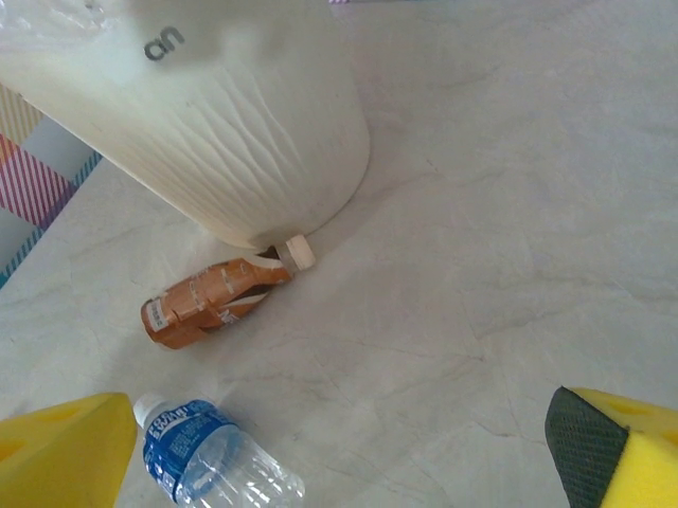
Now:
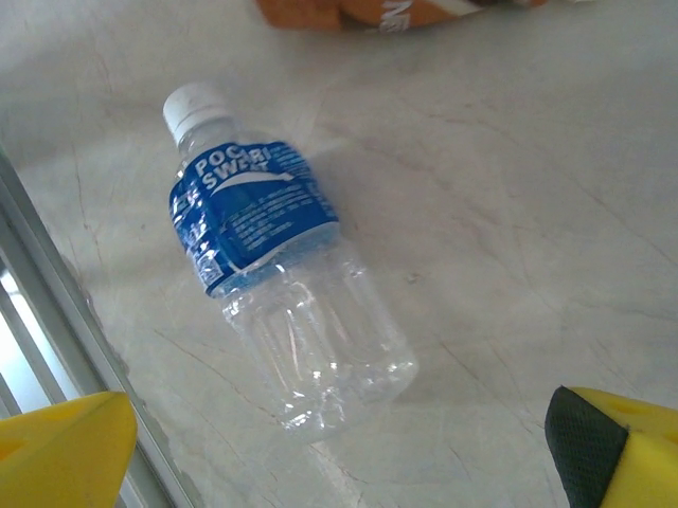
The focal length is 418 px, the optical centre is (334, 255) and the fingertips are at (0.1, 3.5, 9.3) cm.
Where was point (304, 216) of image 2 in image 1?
[207, 428]
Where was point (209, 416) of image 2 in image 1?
out of view
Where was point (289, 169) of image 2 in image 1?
[199, 411]
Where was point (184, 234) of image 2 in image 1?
[153, 471]
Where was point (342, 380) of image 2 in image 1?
out of view
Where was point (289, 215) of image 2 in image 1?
[198, 431]
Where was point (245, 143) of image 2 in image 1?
[172, 409]
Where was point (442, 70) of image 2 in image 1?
[267, 325]
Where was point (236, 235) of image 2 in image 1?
[175, 454]
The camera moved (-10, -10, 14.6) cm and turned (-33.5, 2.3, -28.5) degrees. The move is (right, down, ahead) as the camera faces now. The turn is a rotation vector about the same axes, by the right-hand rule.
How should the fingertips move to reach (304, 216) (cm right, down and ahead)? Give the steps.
Same point in image 1: (207, 428)
Lens distortion: small
With the camera's turn undone = (207, 428) rotated by (33.5, -2.3, 28.5) degrees = (185, 99)
Shift in x = 185 - 304 = -119 px
Pixels from centre = 185 - 334 = -149 px
Depth = (focal length * move right - pixels from centre * move ahead) / shift = (418 * (-10) - (-149) * 14.6) / (-119) = (-4180 - (-2175.4)) / (-119) = -2004.6 / (-119) = 16.8 cm
Right of the camera = (x - centre x) * depth / focal length = (304 - 334) * 16.8 / 418 = -1.2 cm
Down from the camera = (y - centre y) * depth / focal length = (216 - 255) * 16.8 / 418 = -1.6 cm
From the fingertips = (right, down, depth) - fingertips = (-1.2, -1.6, 16.8) - (0.1, 3.5, 9.3) = (-1.3, -5.1, 7.5) cm
Between the fingers? no
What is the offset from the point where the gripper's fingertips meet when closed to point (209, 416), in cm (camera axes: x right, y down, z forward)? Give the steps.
Same point in image 1: out of view, so can't triangulate
Depth by eye ~ 22.1 cm
Right of the camera = (x - centre x) * depth / focal length = (209 - 334) * 22.1 / 418 = -6.6 cm
Down from the camera = (y - centre y) * depth / focal length = (416 - 255) * 22.1 / 418 = 8.5 cm
From the fingertips = (right, down, depth) - fingertips = (-6.6, 8.5, 22.1) - (0.1, 3.5, 9.3) = (-6.7, 5.0, 12.8) cm
Between the fingers? no
